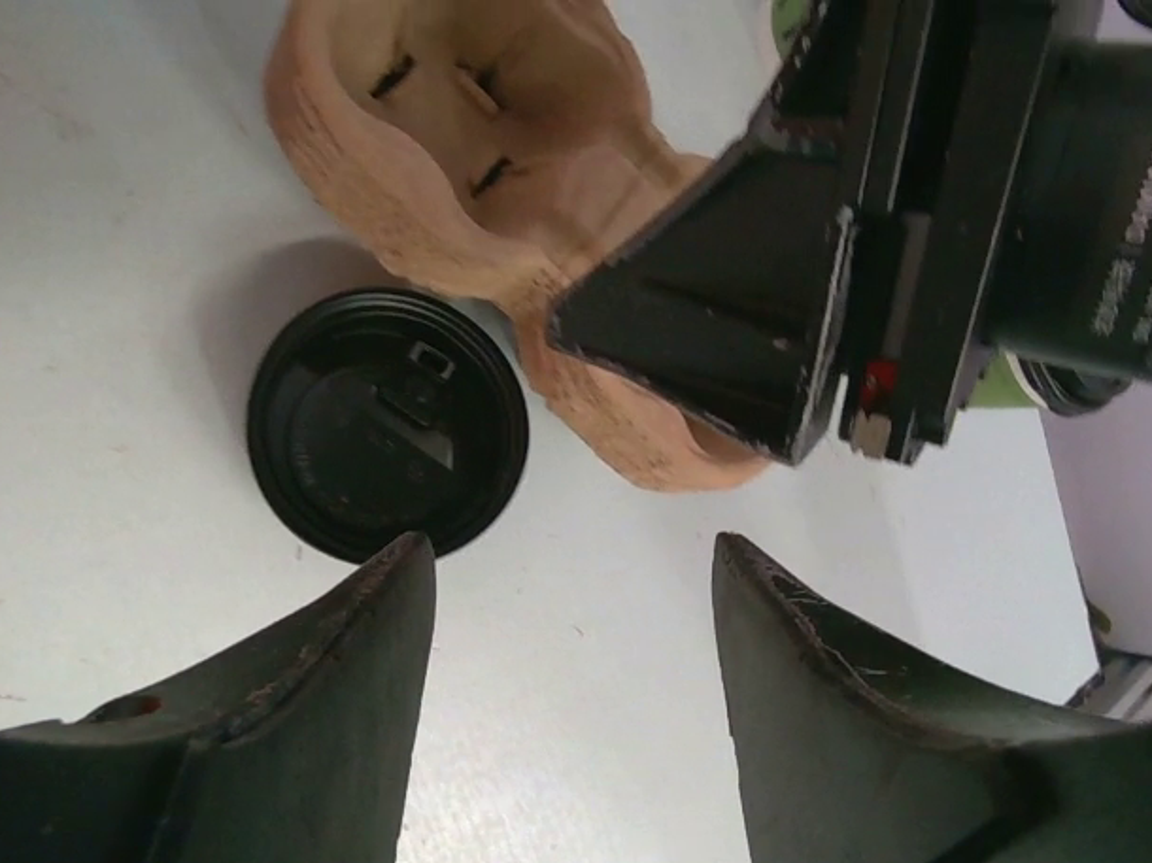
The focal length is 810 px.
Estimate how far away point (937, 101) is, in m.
0.131
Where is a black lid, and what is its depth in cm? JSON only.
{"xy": [389, 429], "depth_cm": 27.5}
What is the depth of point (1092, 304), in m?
0.133
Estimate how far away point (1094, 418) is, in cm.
58.7
